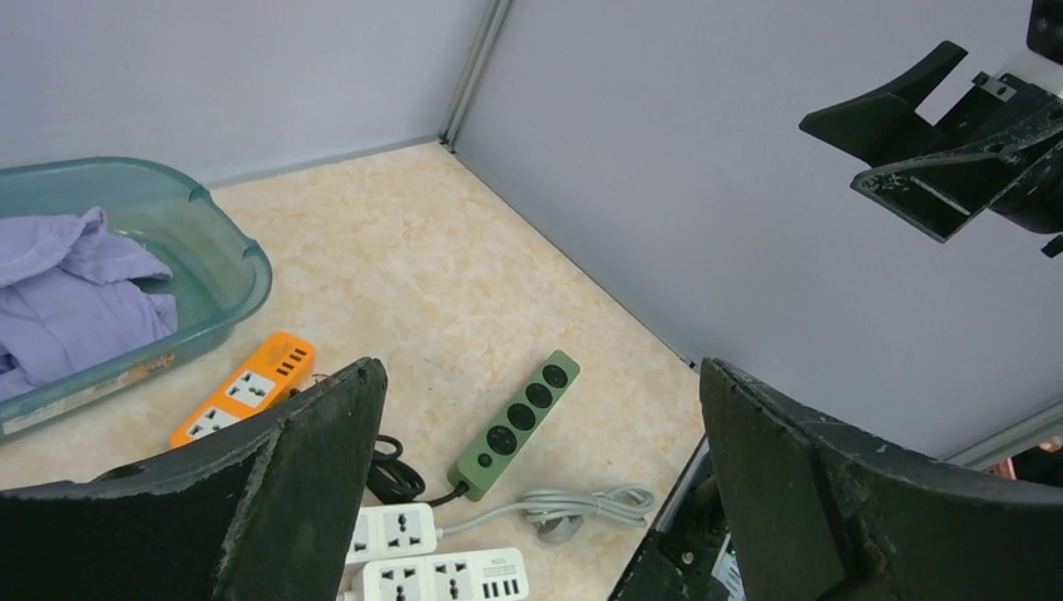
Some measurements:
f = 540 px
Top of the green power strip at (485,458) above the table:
3.1 cm.
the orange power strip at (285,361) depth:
55.6 cm.
